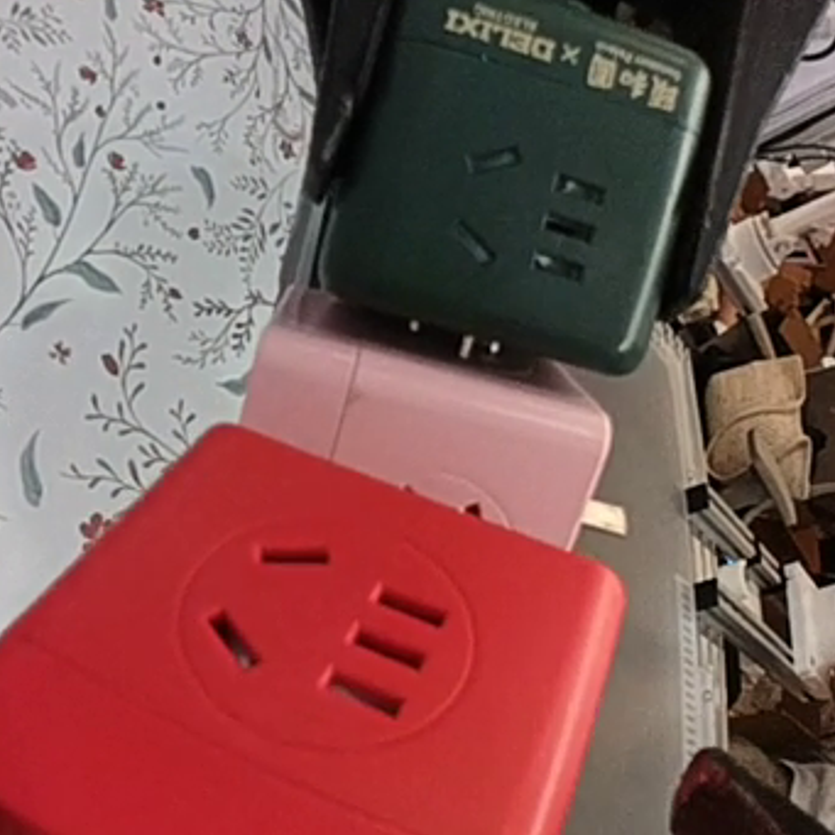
Relative to the dark green cube near [542, 175], is the red cube near [297, 713] farther from or closer to the camera? Answer: Closer.
right or left: where does the red cube near [297, 713] have to go to get to the dark green cube near [542, 175]? Answer: Right.
Down or up in the picture: which way must the red cube near [297, 713] go to end up at the dark green cube near [542, 175]? Answer: Up.
